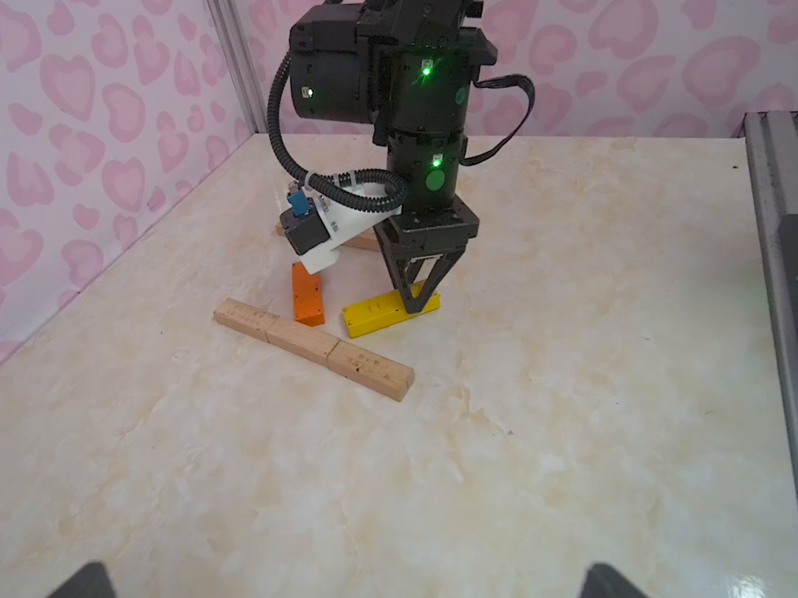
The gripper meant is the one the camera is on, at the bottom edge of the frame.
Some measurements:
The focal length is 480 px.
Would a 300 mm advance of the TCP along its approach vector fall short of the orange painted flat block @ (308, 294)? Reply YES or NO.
YES

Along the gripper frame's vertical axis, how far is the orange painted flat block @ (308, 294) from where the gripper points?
down: 114 mm

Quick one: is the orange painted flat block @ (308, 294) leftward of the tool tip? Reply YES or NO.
YES

